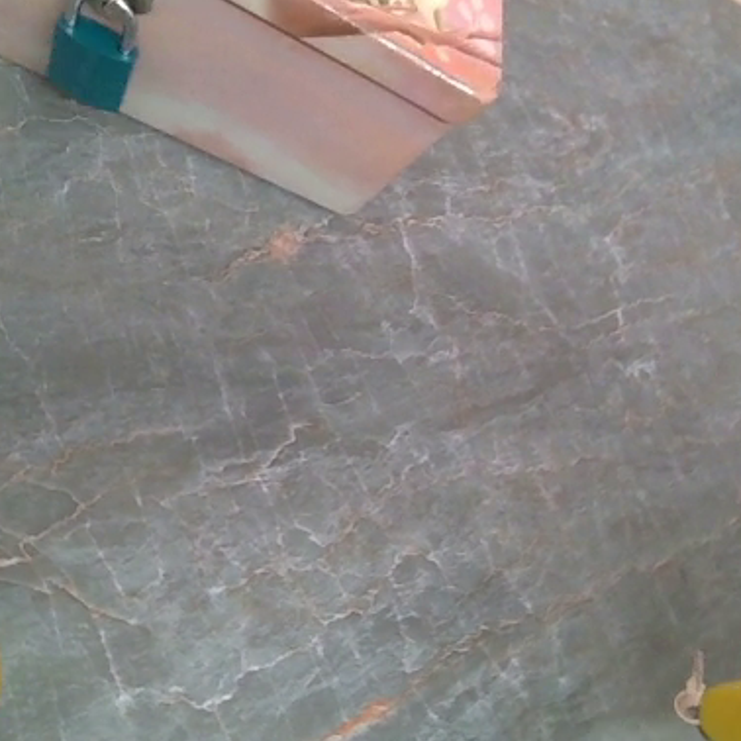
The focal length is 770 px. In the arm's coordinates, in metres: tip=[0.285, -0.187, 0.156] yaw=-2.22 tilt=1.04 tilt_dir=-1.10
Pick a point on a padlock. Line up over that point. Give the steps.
Padlock: pixel (93, 57)
Going straight down, the gripper lands at: (53, 682)
Error right in the picture ~ -0.027 m (as if seen from straight overhead; perspective puts the point's pixel right of the landing spot)
Error up in the picture ~ 0.176 m
Picture right, in the arm's axes = (cos(yaw), sin(yaw)) = (cos(-2.22), sin(-2.22)) = (-0.605, -0.797)
Picture up, in the arm's axes = (-sin(yaw), cos(yaw)) = (0.797, -0.605)
Move = error right * picture right + error up * picture up = -0.027 * (-0.605, -0.797) + 0.176 * (0.797, -0.605) = (0.157, -0.085) m
Target = tip + move = (0.285, -0.187) + (0.157, -0.085) = (0.442, -0.272) m
Distance to move = sqrt(0.157**2 + (-0.085)**2) = 0.179 m
Already lined up (within 0.02 m)? 0.179 >= 0.02, so no
